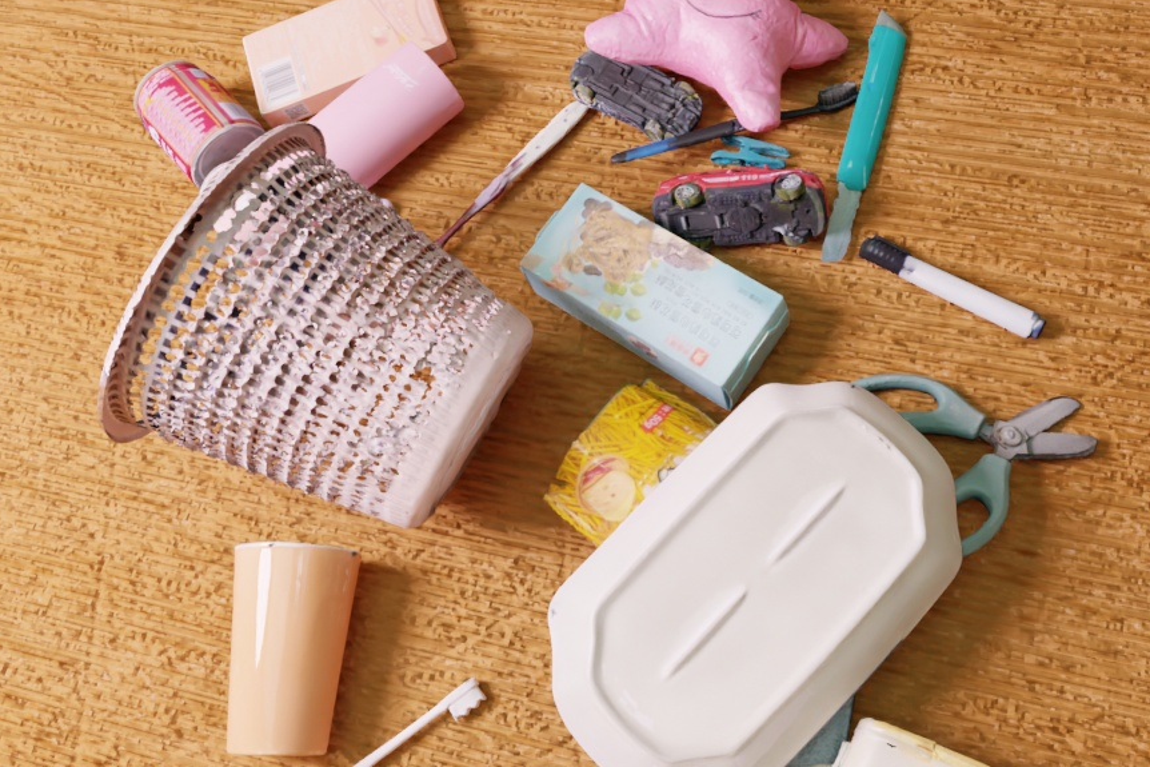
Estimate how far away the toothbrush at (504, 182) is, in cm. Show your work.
Edges: (440, 245), (583, 103)
Actual size parallel to the image plane ≈ 14.9 cm
Size in pixels = √((583 − 440)² + (245 − 103)²) = 202 px
Focal length ≈ 1220 px
Depth = focal length × actual size / size in pixels = 1220 × 14.9 / 202 = 90.0 cm
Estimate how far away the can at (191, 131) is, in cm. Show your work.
Edges: (153, 69), (232, 158)
Actual size parallel to the image plane ≈ 9.2 cm
Size in pixels = √((232 − 153)² + (158 − 69)²) = 119 px
Depth = focal length × actual size / size in pixels = 1220 × 9.2 / 119 = 94.3 cm
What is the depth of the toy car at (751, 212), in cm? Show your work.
Edges: (651, 208), (827, 205)
Actual size parallel to the image plane ≈ 12.1 cm
Size in pixels = √((827 − 651)² + (208 − 205)²) = 176 px
Depth = focal length × actual size / size in pixels = 1220 × 12.1 / 176 = 83.9 cm
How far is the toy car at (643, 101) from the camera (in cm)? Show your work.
Edges: (571, 68), (697, 123)
Actual size parallel to the image plane ≈ 10.2 cm
Size in pixels = √((697 − 571)² + (123 − 68)²) = 137 px
Depth = focal length × actual size / size in pixels = 1220 × 10.2 / 137 = 90.8 cm
